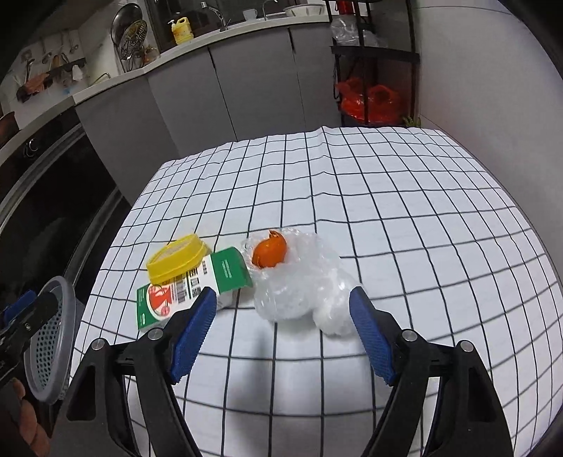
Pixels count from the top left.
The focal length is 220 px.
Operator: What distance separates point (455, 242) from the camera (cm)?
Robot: 18.4
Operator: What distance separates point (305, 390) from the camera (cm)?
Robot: 13.3
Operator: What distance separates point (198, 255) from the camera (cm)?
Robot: 20.0
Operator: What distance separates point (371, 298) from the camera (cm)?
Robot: 17.2
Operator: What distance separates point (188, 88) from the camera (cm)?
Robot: 76.4
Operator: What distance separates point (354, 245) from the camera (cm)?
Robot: 21.0
